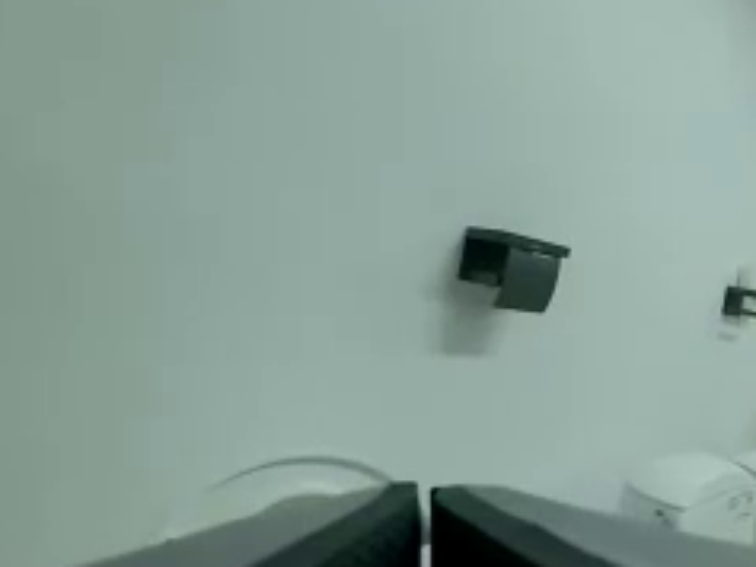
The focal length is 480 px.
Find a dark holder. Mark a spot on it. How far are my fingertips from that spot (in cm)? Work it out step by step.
Where the fingertips would meet: at (464, 479), depth ≈ 11.0 cm
Dark holder: at (505, 262), depth ≈ 80.4 cm
Forward = object depth - fingertip depth = 80.4 - 11.0 = 69.4 cm
Right of the fingertips ≈ 11.7 cm
Down from the fingertips ≈ -4.6 cm
Total distance = sqrt(forward^2 + right^2 + down^2) = sqrt(69.4^2 + 11.7^2 + (-4.6)^2) = 70.5 cm
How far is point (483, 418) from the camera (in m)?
0.954
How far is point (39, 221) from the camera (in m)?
0.515
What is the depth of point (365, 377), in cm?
79.8
